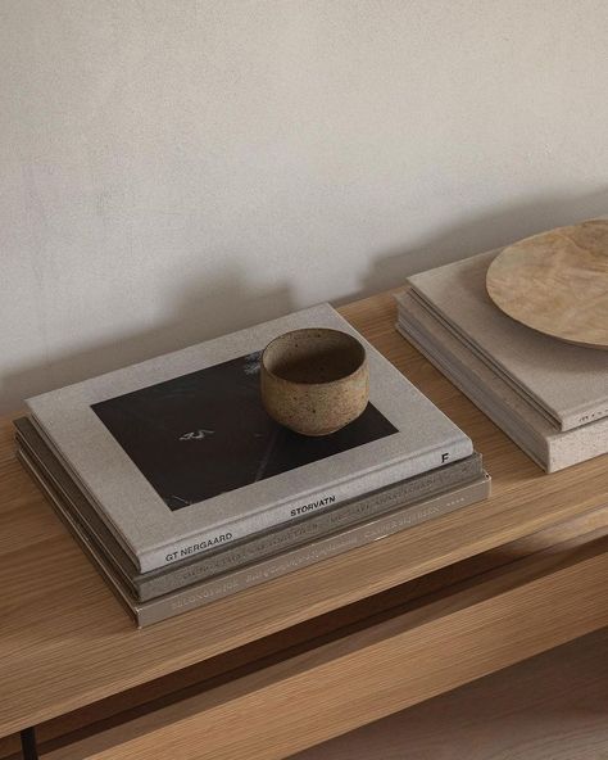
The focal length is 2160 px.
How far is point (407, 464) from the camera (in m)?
1.68
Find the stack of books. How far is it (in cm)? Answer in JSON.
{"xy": [235, 470], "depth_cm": 168.0}
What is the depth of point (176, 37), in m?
1.72
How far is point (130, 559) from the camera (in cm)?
162.5
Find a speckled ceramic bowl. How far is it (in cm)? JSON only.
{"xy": [314, 380], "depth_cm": 173.5}
